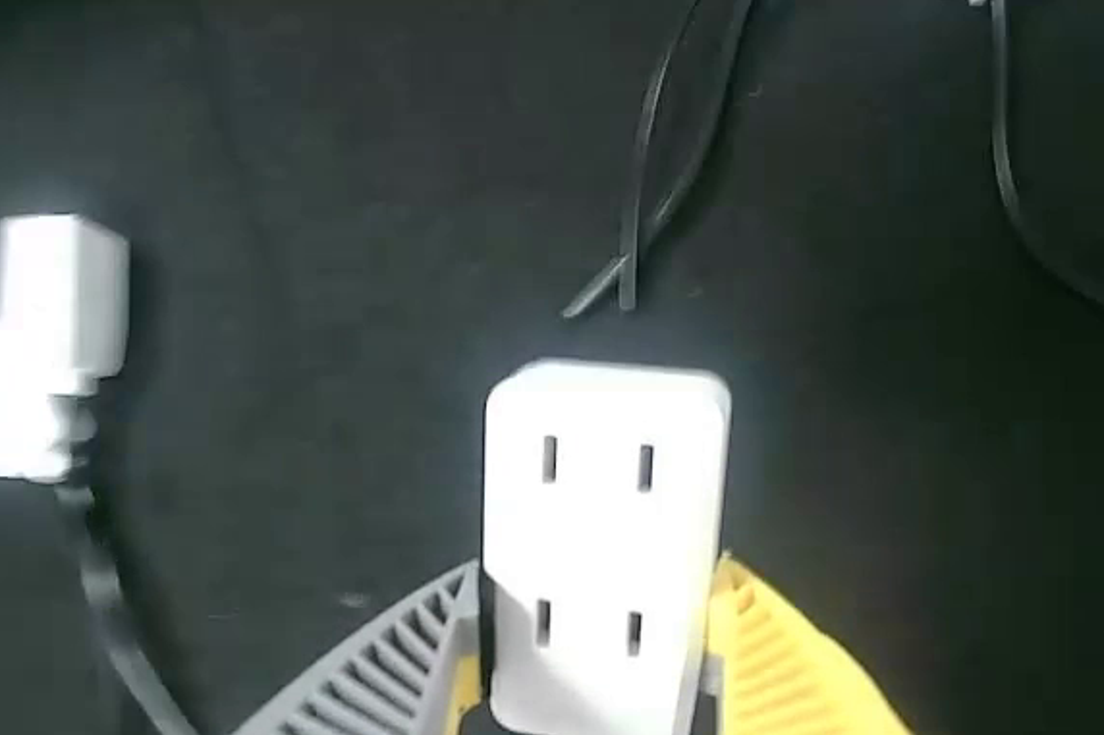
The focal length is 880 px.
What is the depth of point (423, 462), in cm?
27.9
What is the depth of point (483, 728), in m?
0.271
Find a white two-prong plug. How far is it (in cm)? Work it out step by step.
Pixel: (53, 338)
Endpoints: (39, 481), (47, 217)
Size in the image = sqrt((47 - 39)^2 + (481 - 217)^2) = 264 px
Physical size ≈ 8.5 cm
Depth = focal length * physical size / size in the image = 880 * 8.5 / 264 = 28.3 cm
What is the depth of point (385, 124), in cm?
29.0
